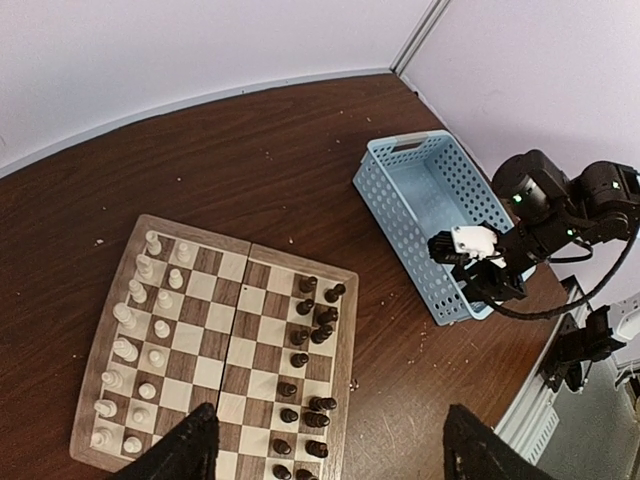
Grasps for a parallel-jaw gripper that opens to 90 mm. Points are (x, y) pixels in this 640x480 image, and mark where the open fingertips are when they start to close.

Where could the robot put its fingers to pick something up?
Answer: [[111, 343], [141, 358]]

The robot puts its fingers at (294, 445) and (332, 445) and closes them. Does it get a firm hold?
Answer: Yes

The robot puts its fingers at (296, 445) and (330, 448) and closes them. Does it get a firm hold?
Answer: Yes

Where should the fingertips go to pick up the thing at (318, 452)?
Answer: [[291, 444], [335, 451]]

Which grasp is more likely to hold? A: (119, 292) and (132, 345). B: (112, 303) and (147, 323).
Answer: B

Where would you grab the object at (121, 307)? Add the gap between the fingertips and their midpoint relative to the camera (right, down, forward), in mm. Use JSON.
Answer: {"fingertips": [[110, 315], [141, 323]], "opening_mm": 35, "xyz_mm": [-204, 70, 293]}

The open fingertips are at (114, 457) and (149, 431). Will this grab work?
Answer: Yes

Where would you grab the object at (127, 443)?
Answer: [[120, 453], [143, 436]]

